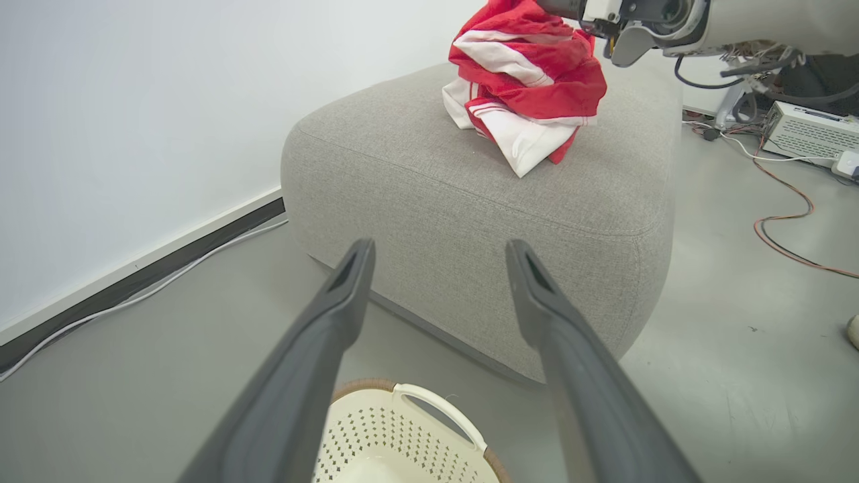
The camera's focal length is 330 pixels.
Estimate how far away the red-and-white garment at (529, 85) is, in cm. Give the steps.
Real size ≈ 15.9 cm
Edges: (461, 29), (578, 126)
Size in pixels = √((578 − 461)² + (126 − 29)²) = 152 px
Distance = focal length × real size / size in pixels = 330 × 15.9 / 152 = 34.5 cm
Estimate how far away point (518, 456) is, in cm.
43.5
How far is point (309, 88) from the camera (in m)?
0.735
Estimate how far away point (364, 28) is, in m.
0.780
